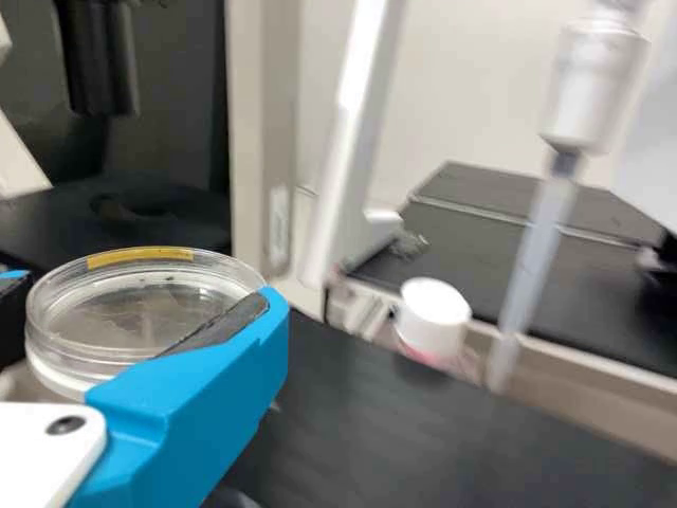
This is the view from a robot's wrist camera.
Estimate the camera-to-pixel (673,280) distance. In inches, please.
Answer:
16.1 in
